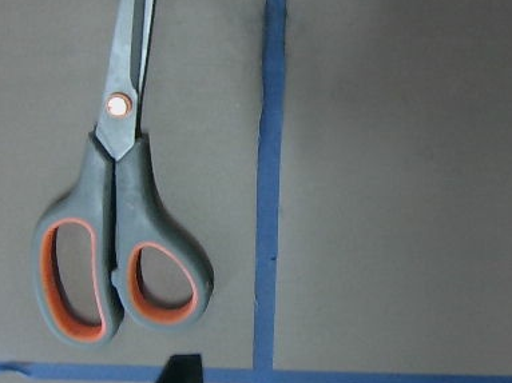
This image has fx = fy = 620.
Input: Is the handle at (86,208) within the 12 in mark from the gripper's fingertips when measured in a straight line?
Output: Yep.
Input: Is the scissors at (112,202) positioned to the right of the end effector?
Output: Nope.
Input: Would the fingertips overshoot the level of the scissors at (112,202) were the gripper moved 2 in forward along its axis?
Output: Nope.
